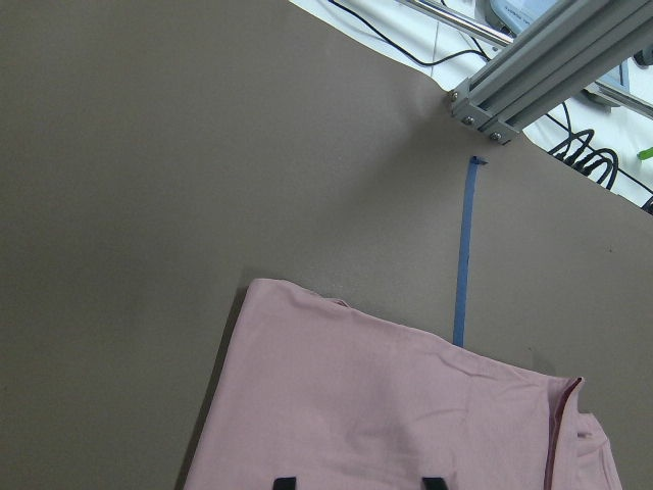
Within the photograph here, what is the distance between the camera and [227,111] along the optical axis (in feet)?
1.086

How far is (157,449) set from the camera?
0.244m

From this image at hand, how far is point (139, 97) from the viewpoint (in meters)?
0.305

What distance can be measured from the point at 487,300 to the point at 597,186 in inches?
9.25

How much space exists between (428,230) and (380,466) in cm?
17.8

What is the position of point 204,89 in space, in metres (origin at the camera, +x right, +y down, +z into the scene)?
(-0.085, -0.110, 0.329)

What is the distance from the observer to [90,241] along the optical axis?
0.263m

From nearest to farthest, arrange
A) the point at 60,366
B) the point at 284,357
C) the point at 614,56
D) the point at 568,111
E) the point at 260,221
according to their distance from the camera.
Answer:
1. the point at 60,366
2. the point at 284,357
3. the point at 260,221
4. the point at 614,56
5. the point at 568,111

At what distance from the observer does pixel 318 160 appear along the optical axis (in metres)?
0.353

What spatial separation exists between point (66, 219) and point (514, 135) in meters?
0.373

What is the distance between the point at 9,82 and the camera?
0.272 m

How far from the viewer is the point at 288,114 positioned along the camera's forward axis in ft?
1.161

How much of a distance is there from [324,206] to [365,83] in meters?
0.130

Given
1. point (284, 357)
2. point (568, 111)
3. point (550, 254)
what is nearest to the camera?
point (284, 357)

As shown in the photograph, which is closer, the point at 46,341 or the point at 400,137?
the point at 46,341

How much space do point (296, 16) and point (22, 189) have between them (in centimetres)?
25.0

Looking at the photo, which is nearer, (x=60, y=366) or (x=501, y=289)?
(x=60, y=366)

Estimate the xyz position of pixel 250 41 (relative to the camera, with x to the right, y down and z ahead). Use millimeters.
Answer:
(-58, -157, 361)

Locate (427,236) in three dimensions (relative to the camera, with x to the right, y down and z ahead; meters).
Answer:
(0.079, -0.009, 0.376)

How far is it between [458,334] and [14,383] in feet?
0.923

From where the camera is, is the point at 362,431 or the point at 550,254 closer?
the point at 362,431

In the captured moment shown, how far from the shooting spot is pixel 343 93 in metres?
0.386

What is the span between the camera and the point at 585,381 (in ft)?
1.318
